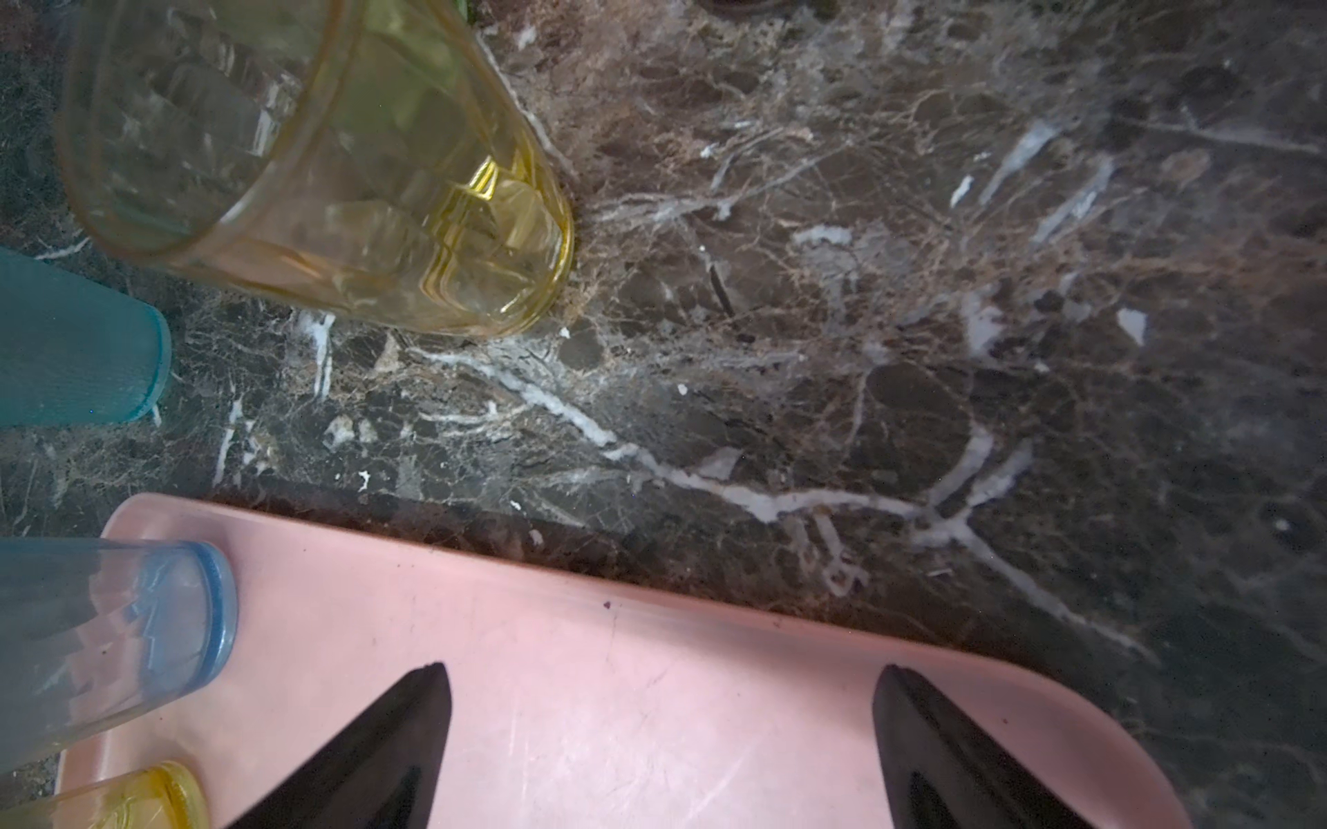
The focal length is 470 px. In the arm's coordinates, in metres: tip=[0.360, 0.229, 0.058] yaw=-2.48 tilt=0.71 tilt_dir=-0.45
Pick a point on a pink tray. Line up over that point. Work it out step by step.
Pink tray: pixel (647, 706)
Where the gripper would land: (704, 641)
Offset right in the image: about -0.018 m
Offset up in the image: about -0.018 m
Image right, in the arm's axes = (cos(yaw), sin(yaw)) = (cos(-2.48), sin(-2.48)) = (-0.789, -0.614)
Image up, in the arm's axes = (-sin(yaw), cos(yaw)) = (0.614, -0.789)
Move = offset right * image right + offset up * image up = -0.018 * (-0.789, -0.614) + (-0.018) * (0.614, -0.789) = (0.003, 0.025) m
Goal = tip + move = (0.360, 0.229) + (0.003, 0.025) = (0.363, 0.254) m
Length of the move = sqrt(0.003^2 + 0.025^2) = 0.025 m
Lined up to begin with (within 0.02 m)? 0.025 >= 0.02, so no
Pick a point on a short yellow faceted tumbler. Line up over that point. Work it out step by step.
Short yellow faceted tumbler: pixel (301, 153)
Where the gripper would land: (704, 641)
Offset right in the image: about -0.041 m
Offset up in the image: about 0.089 m
Image right, in the arm's axes = (cos(yaw), sin(yaw)) = (cos(-2.48), sin(-2.48)) = (-0.789, -0.614)
Image up, in the arm's axes = (-sin(yaw), cos(yaw)) = (0.614, -0.789)
Move = offset right * image right + offset up * image up = -0.041 * (-0.789, -0.614) + 0.089 * (0.614, -0.789) = (0.087, -0.045) m
Goal = tip + move = (0.360, 0.229) + (0.087, -0.045) = (0.447, 0.184) m
Length of the move = sqrt(0.087^2 + (-0.045)^2) = 0.098 m
Lined up to begin with (within 0.02 m)? 0.098 >= 0.02, so no
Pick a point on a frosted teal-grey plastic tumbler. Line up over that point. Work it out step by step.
Frosted teal-grey plastic tumbler: pixel (117, 352)
Where the gripper would land: (704, 641)
Offset right in the image: about -0.269 m
Offset up in the image: about 0.103 m
Image right, in the arm's axes = (cos(yaw), sin(yaw)) = (cos(-2.48), sin(-2.48)) = (-0.789, -0.614)
Image up, in the arm's axes = (-sin(yaw), cos(yaw)) = (0.614, -0.789)
Move = offset right * image right + offset up * image up = -0.269 * (-0.789, -0.614) + 0.103 * (0.614, -0.789) = (0.275, 0.084) m
Goal = tip + move = (0.360, 0.229) + (0.275, 0.084) = (0.635, 0.313) m
Length of the move = sqrt(0.275^2 + 0.084^2) = 0.288 m
Lined up to begin with (within 0.02 m)? 0.288 >= 0.02, so no
